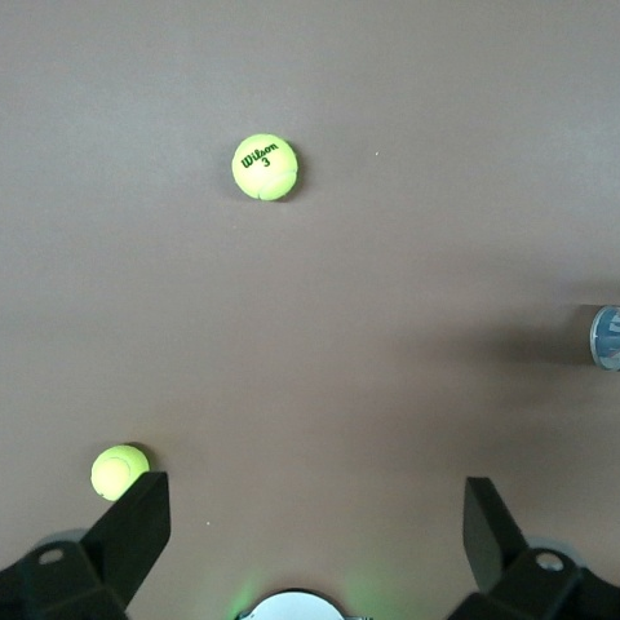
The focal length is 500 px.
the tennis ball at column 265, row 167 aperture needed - 2.7 inches
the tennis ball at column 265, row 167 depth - 20.2 inches
